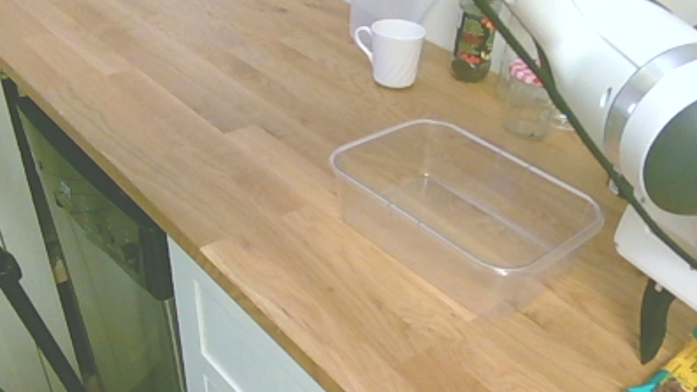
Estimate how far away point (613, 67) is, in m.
0.42
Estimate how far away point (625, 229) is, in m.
0.58
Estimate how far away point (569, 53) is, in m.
0.45
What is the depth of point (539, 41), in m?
0.45
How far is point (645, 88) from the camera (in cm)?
39.3
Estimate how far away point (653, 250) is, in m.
0.56
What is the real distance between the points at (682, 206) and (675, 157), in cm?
3.5
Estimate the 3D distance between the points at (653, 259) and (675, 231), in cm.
3.4
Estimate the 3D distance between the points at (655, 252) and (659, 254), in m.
0.004
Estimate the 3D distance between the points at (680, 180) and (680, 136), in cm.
2.6
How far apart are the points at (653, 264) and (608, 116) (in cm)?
19.5
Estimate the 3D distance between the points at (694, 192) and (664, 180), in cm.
1.8
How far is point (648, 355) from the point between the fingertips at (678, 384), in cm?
3.5
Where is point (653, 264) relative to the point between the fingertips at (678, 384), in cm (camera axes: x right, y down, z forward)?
-3.9, -10.9, -4.5
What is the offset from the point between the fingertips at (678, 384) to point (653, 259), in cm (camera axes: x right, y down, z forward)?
-4.0, -11.3, -4.7
